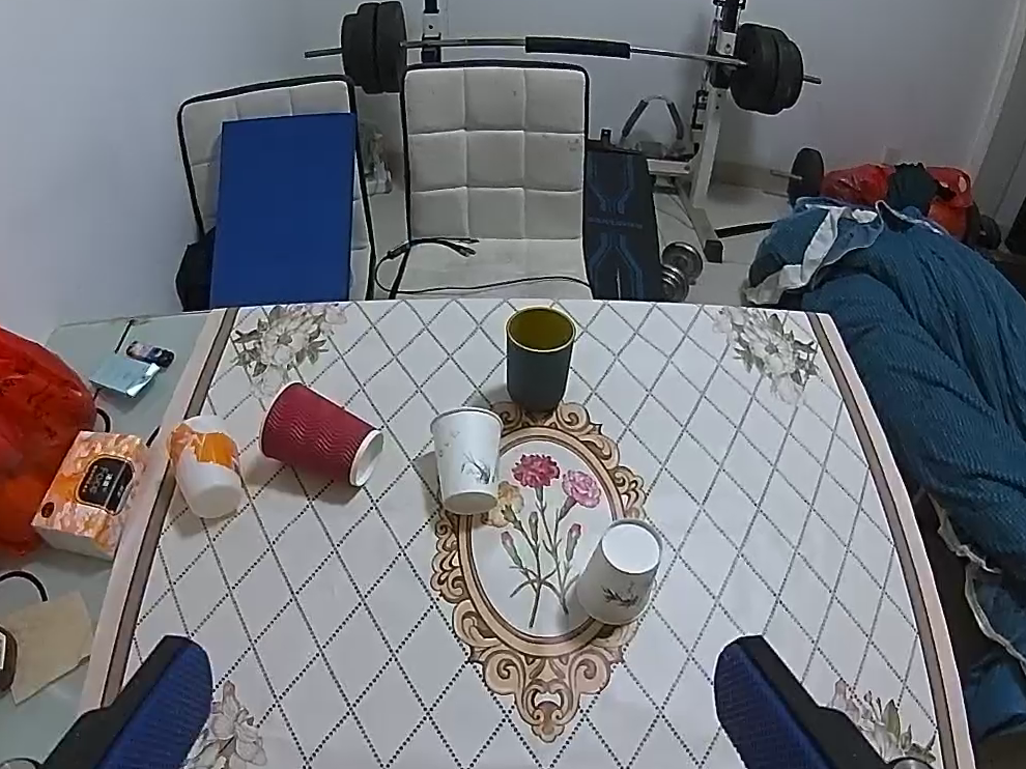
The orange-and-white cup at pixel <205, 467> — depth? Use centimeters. 60.1 centimeters
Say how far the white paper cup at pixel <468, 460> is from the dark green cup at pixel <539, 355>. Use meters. 0.133 meters
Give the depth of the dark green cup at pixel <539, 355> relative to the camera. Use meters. 0.638 meters
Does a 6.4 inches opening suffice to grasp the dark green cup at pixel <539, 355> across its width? yes
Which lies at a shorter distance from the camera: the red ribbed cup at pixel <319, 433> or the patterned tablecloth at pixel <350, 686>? the patterned tablecloth
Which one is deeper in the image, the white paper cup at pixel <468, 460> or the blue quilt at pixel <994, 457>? the blue quilt
